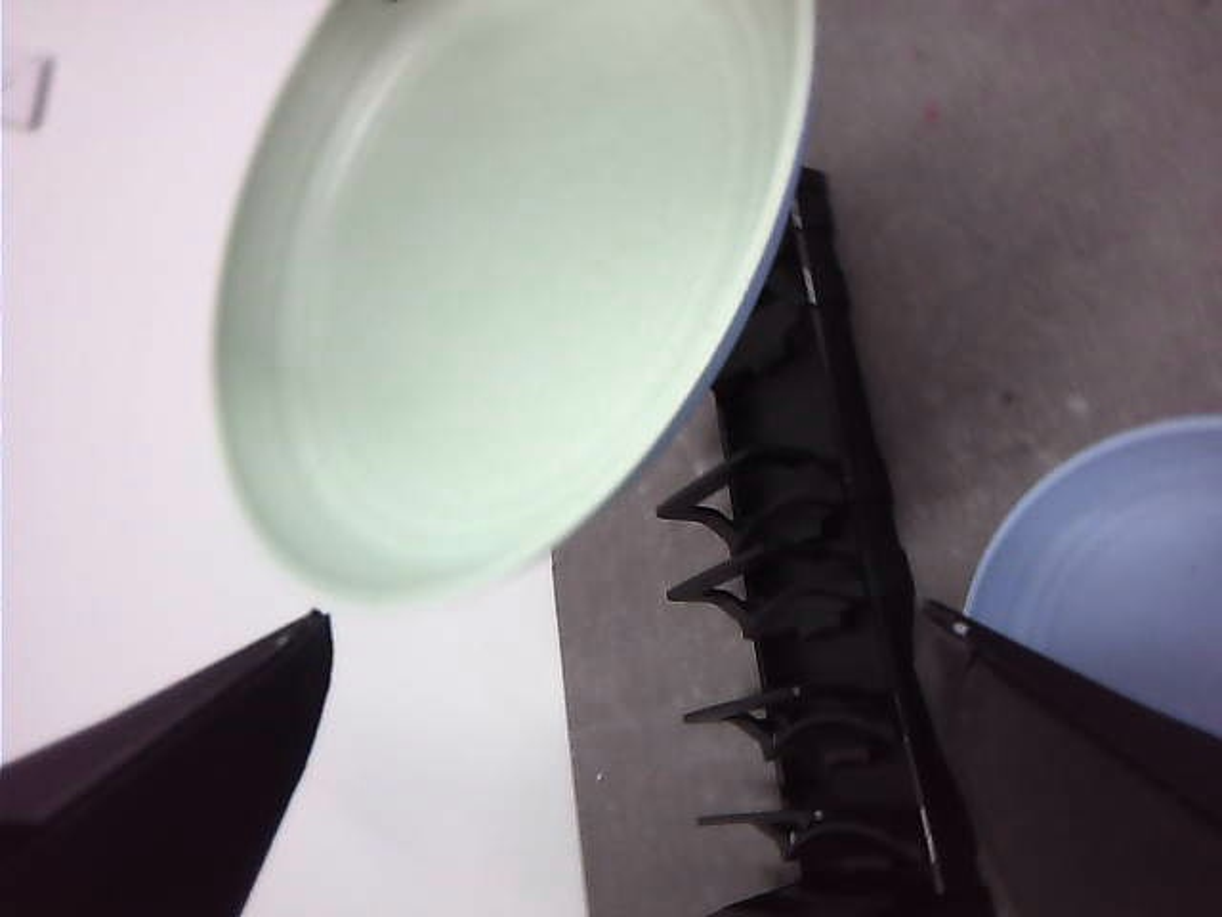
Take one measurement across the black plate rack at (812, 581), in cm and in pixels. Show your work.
Actual size ~ 12.5 cm
Edges: (668, 593), (895, 542)
Size in pixels = sqrt((895 - 668)**2 + (593 - 542)**2) = 233 px
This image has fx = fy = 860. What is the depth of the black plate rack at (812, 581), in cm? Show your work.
Distance = focal length * actual size / size in pixels = 860 * 12.5 / 233 = 46.1 cm
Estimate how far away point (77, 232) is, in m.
0.734
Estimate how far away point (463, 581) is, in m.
0.229
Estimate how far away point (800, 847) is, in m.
0.441
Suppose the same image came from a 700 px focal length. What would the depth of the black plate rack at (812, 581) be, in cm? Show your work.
Distance = focal length * actual size / size in pixels = 700 * 12.5 / 233 = 37.6 cm
